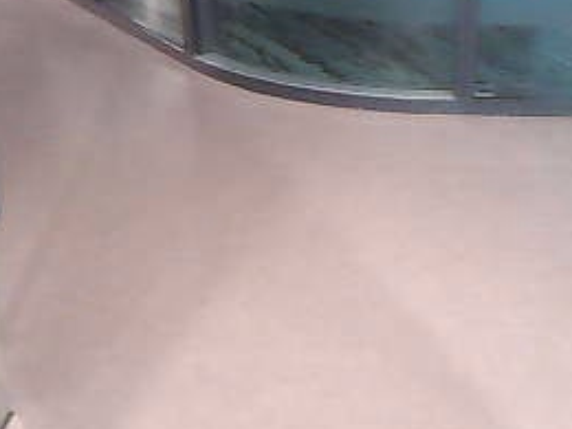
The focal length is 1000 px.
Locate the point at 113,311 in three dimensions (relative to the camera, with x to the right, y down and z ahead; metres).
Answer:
(-0.304, 0.171, 1.794)

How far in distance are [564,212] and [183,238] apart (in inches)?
31.88

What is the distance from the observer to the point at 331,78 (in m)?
2.774

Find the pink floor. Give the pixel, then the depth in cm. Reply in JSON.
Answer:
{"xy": [518, 346], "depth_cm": 166.2}

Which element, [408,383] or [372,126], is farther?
[372,126]

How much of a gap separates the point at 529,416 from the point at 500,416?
43mm

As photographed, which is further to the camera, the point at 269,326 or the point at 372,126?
the point at 372,126

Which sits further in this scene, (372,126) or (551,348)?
(372,126)

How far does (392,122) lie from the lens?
259.4 centimetres

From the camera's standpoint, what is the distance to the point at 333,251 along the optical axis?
6.458 feet

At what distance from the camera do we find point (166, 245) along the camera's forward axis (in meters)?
2.011

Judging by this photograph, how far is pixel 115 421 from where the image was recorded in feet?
4.997

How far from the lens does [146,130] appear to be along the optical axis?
2.564 metres

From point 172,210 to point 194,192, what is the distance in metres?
0.096

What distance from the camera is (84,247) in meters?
2.009

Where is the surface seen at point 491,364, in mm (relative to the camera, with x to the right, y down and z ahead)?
(337, 246, 1617)

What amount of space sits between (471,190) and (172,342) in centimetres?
84.6

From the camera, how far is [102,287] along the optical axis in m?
1.875
